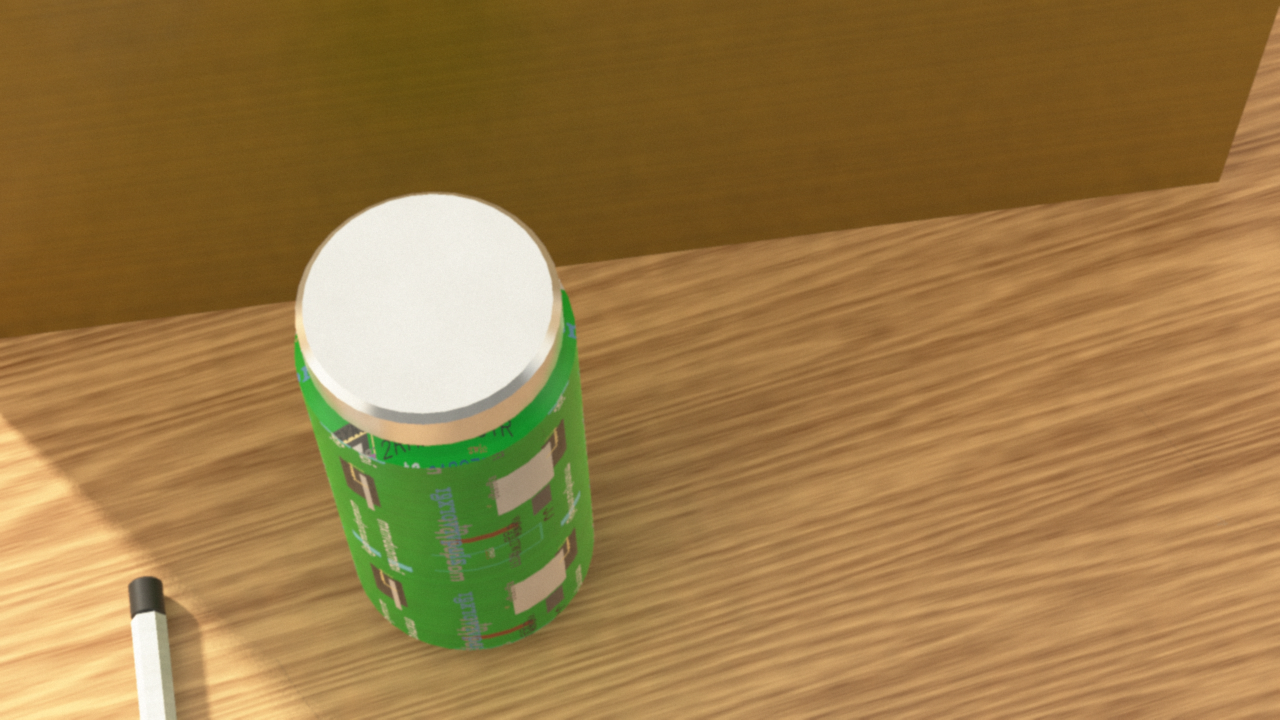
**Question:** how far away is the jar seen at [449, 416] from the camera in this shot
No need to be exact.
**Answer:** Approx. 586 millimetres

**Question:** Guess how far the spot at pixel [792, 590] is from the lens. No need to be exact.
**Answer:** Approx. 718 millimetres

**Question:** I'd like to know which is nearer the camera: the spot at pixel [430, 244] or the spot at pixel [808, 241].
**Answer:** The spot at pixel [430, 244]

